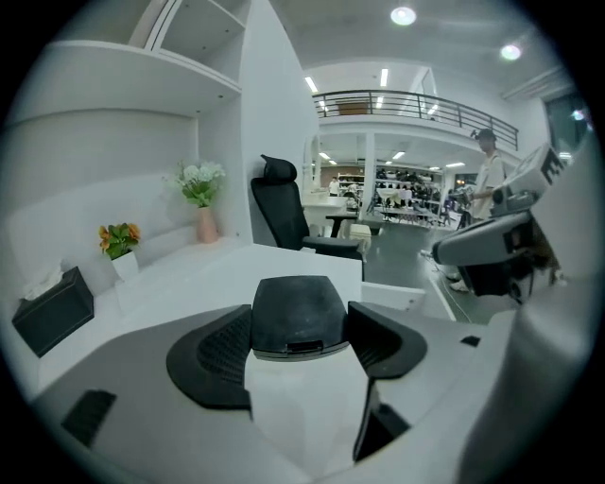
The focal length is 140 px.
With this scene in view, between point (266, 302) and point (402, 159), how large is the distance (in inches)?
200.25

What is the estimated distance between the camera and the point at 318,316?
3.11 inches

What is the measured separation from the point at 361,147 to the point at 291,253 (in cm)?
449.8

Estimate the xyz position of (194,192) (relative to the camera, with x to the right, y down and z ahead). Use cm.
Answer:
(-32.6, -14.2, 36.9)

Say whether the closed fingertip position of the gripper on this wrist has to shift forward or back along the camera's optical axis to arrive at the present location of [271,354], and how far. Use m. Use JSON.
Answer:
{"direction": "back", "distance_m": 0.043}

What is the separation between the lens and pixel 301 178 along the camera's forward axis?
1.484 meters

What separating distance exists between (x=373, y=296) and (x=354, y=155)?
4.500m

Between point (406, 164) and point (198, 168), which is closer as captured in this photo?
point (198, 168)

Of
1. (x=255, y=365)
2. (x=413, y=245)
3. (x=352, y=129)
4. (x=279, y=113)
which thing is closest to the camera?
(x=255, y=365)

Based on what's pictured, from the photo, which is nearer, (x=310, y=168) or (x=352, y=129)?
(x=310, y=168)

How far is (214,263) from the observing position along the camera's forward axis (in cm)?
35.4

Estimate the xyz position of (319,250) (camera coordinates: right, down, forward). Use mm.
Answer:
(80, 50, 582)

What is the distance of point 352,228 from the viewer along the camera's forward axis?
176.0 cm

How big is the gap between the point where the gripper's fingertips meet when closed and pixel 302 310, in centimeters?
3.1

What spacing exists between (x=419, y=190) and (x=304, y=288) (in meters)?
4.379

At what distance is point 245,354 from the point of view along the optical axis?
71mm

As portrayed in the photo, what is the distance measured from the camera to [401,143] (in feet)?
10.104

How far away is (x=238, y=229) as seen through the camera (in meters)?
0.480

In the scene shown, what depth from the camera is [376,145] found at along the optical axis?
3348 millimetres

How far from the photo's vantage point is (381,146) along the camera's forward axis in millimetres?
3338

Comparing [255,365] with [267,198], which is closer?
[255,365]

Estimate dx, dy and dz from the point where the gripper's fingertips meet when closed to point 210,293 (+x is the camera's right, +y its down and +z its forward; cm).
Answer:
(-18.8, 5.9, 13.8)

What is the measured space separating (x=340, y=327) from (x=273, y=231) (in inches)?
27.71

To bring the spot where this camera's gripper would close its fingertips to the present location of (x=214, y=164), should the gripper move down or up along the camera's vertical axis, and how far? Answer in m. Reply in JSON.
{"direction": "up", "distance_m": 0.281}

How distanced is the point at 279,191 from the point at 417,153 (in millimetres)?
4704

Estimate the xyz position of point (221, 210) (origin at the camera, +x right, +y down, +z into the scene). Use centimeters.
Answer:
(-28.6, -10.2, 47.7)

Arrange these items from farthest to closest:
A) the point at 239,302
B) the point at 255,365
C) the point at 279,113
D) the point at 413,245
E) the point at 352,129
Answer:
1. the point at 352,129
2. the point at 413,245
3. the point at 279,113
4. the point at 239,302
5. the point at 255,365
